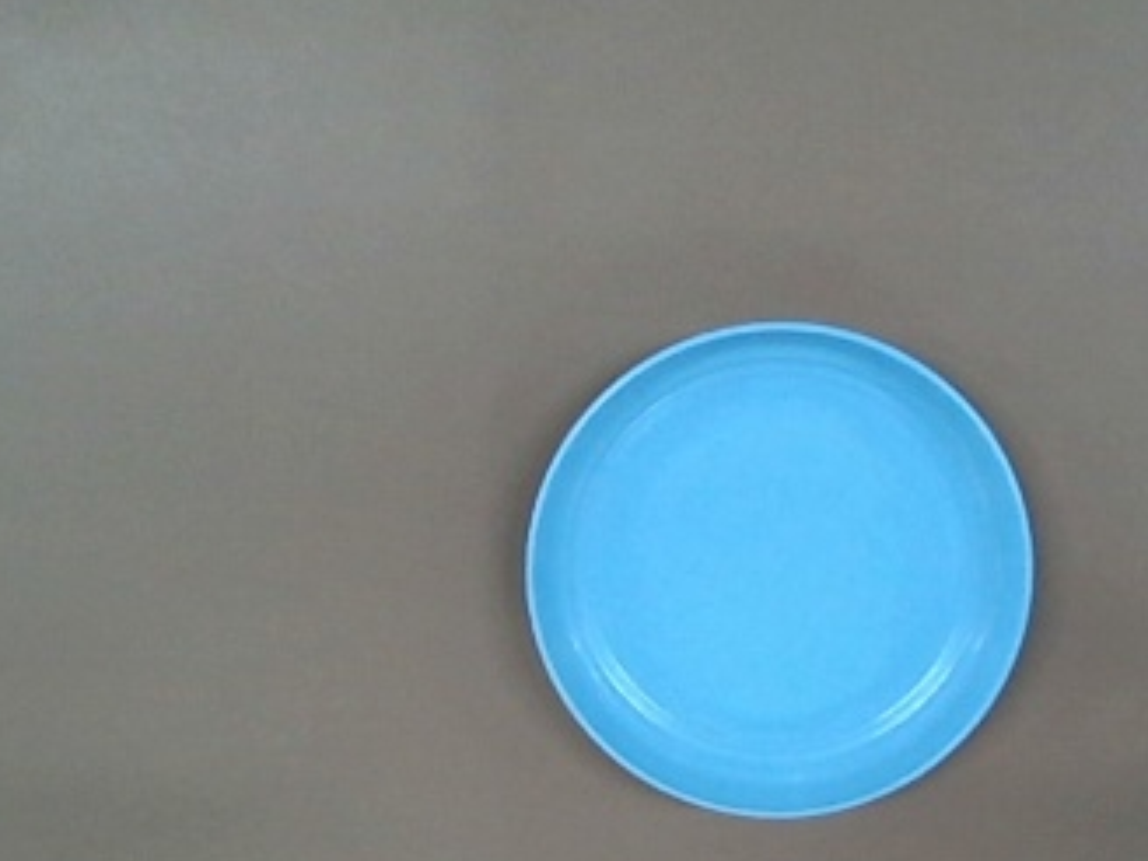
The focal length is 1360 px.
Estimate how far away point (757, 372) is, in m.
0.531
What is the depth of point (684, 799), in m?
0.576
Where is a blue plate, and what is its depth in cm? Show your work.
Position in the image: (778, 537)
Edges: (530, 570), (1030, 570)
Apparent size = 1030 - 530 = 500 px
Actual size ≈ 19.8 cm
Depth = focal length * actual size / apparent size = 1360 * 19.8 / 500 = 53.9 cm
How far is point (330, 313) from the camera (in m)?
0.535
